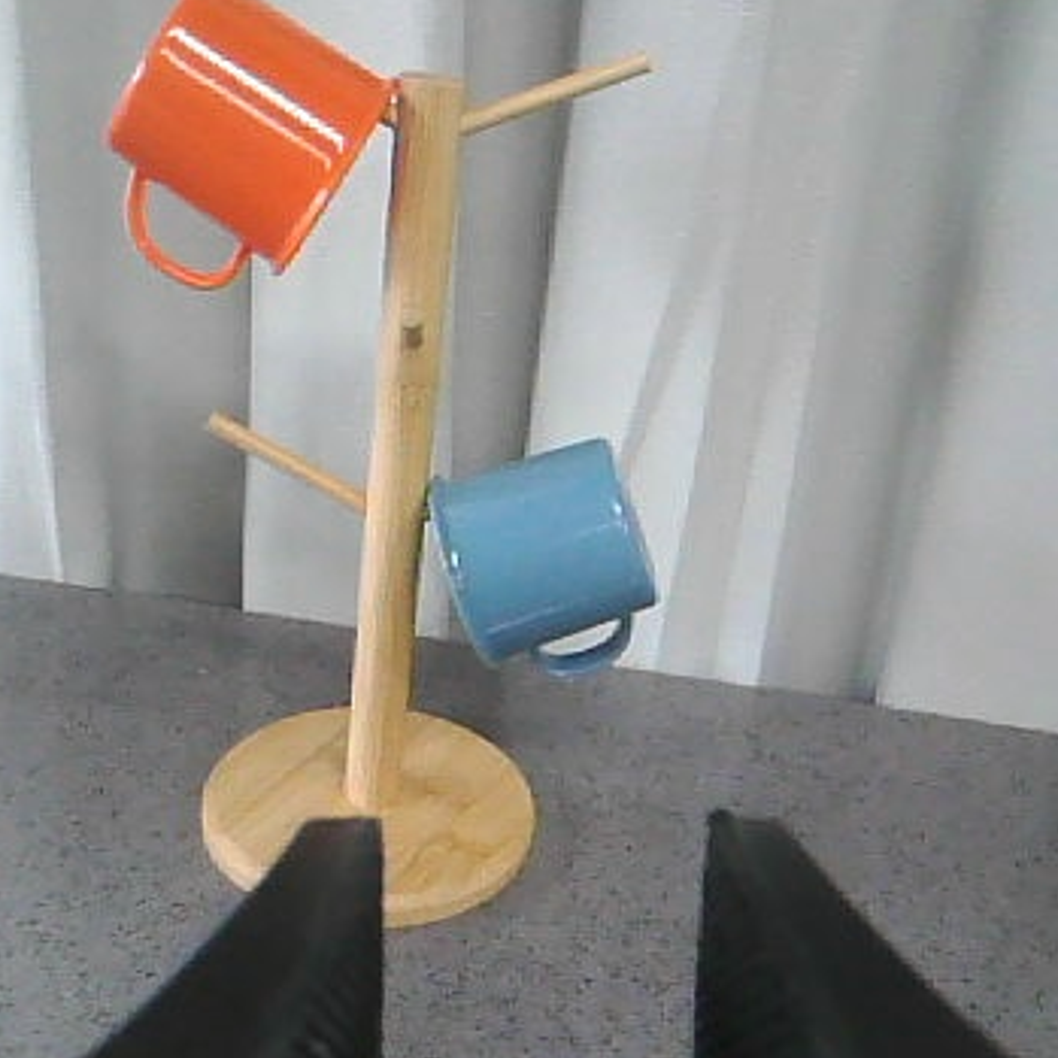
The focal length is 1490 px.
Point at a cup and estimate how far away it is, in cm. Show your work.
Position in the image: (250, 116)
Edge pixels: (129, 83), (322, 204)
Span in pixels = √((322 - 129)² + (204 - 83)²) = 228 px
Real span ≈ 6.8 cm
Depth = focal length × real span / span in pixels = 1490 × 6.8 / 228 = 44.4 cm
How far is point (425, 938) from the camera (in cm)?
54.7
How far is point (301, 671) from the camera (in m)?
0.701
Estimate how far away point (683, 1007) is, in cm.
53.1
